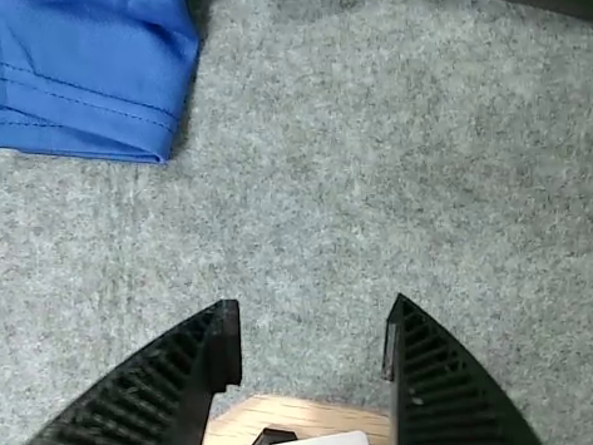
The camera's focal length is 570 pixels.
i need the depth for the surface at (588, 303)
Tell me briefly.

Approximately 23.4 cm.

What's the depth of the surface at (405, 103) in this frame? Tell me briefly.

Somewhere near 22.8 cm.

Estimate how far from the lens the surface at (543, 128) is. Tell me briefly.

Estimated at 22.8 cm.

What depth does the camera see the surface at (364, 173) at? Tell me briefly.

Its depth is about 23.1 cm.

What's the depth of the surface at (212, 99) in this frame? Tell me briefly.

23.0 cm from the camera.

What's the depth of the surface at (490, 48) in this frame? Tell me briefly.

The camera is 22.5 cm from the surface at (490, 48).

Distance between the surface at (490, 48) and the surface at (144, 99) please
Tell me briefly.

Somewhere around 13.4 cm.

